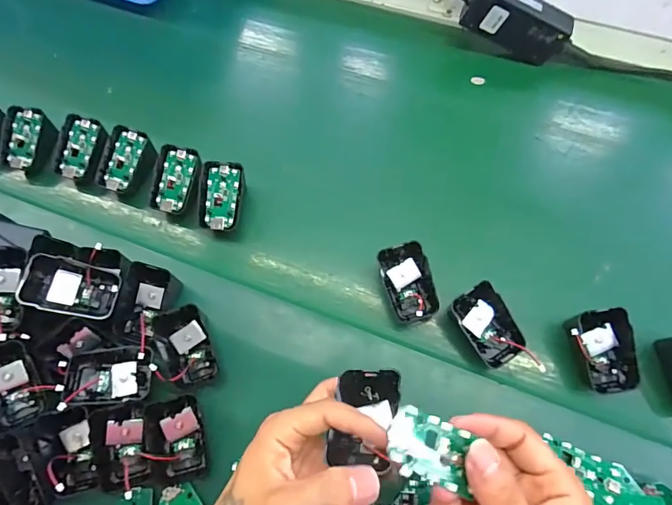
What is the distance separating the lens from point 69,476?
0.349 m

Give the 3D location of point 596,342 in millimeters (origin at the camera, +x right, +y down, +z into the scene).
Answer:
(224, 78, 360)

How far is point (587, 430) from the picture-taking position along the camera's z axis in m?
0.347

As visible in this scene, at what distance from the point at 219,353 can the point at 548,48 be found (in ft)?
1.600

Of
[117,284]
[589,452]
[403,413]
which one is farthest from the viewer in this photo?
[117,284]

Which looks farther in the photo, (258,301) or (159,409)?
(258,301)

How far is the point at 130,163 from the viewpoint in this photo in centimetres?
44.4

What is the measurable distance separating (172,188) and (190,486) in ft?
0.915

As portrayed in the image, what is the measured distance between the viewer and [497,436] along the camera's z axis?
0.774 ft

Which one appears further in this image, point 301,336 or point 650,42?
point 650,42

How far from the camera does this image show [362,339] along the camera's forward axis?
1.249ft

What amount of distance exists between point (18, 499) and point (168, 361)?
0.154m

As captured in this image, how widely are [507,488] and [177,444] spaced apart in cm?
26.1

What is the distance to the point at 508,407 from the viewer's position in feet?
1.160

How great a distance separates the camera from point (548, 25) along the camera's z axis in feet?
1.491

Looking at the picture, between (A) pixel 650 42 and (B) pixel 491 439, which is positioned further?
(A) pixel 650 42

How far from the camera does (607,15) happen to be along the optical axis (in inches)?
20.80

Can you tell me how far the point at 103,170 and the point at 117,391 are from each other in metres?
0.234

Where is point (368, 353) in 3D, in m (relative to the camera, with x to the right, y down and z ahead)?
(0.029, 0.090, 0.371)

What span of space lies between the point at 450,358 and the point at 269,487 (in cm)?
21.4

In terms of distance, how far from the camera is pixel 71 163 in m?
0.452

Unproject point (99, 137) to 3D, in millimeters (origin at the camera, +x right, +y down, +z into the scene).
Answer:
(-257, -125, 453)

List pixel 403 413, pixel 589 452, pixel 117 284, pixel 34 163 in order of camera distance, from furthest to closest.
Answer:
pixel 34 163 > pixel 117 284 > pixel 589 452 > pixel 403 413
